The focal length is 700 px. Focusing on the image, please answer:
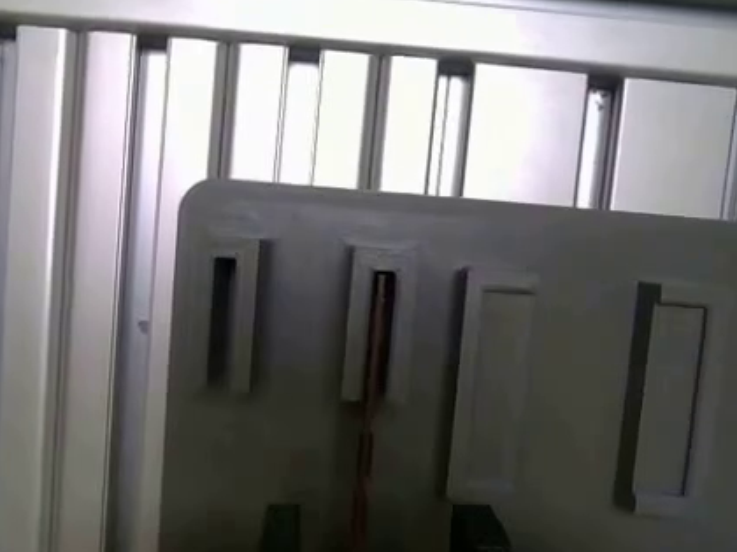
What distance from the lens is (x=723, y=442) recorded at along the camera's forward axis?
183 mm

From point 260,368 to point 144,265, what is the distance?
0.04 metres

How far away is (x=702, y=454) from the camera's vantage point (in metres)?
0.18

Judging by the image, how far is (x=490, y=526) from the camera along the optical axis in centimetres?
14.0

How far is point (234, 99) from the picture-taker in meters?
0.18

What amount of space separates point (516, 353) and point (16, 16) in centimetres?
15.4

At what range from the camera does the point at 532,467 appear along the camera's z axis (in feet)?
0.59

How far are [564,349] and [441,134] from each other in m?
0.06

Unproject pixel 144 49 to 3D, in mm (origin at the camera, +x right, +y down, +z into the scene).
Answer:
(-59, -59, 181)

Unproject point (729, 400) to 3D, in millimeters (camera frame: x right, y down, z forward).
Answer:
(93, 32, 183)

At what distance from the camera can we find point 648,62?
0.615ft

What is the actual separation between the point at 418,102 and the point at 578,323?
0.07 meters

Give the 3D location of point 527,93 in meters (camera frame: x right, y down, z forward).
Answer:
(0.041, -0.047, 0.186)

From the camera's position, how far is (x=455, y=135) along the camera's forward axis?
0.609 ft

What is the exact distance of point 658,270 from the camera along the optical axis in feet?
0.59

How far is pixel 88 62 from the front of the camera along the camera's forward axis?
179 mm

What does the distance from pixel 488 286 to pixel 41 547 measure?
5.50 inches

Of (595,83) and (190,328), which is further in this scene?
(595,83)
